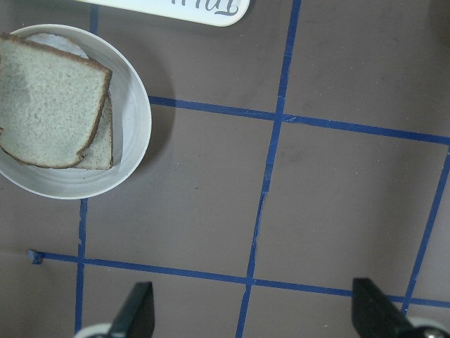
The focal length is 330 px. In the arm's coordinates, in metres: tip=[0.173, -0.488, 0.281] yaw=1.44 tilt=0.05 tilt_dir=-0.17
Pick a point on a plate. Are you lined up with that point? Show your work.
Plate: at (71, 183)
Where the gripper would land: (236, 178)
Gap right in the image ~ -0.215 m
Gap up in the image ~ 0.002 m
Image right, in the arm's axes = (cos(yaw), sin(yaw)) = (cos(1.44), sin(1.44)) = (0.130, 0.991)
Image up, in the arm's axes = (-sin(yaw), cos(yaw)) = (-0.991, 0.130)
Move = gap right * image right + gap up * image up = -0.215 * (0.130, 0.991) + 0.002 * (-0.991, 0.130) = (-0.030, -0.213) m
Goal = tip + move = (0.173, -0.488) + (-0.030, -0.213) = (0.143, -0.701) m
Length of the move = sqrt((-0.030)**2 + (-0.213)**2) = 0.215 m
Lined up (within 0.02 m)? 0.215 >= 0.02, so no
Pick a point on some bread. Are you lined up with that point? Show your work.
Bread: at (53, 89)
Where the gripper would land: (236, 178)
Gap right in the image ~ -0.204 m
Gap up in the image ~ 0.117 m
Image right, in the arm's axes = (cos(yaw), sin(yaw)) = (cos(1.44), sin(1.44)) = (0.130, 0.991)
Image up, in the arm's axes = (-sin(yaw), cos(yaw)) = (-0.991, 0.130)
Move = gap right * image right + gap up * image up = -0.204 * (0.130, 0.991) + 0.117 * (-0.991, 0.130) = (-0.142, -0.187) m
Goal = tip + move = (0.173, -0.488) + (-0.142, -0.187) = (0.031, -0.675) m
Length of the move = sqrt((-0.142)**2 + (-0.187)**2) = 0.235 m
Lined up (within 0.02 m)? 0.235 >= 0.02, so no
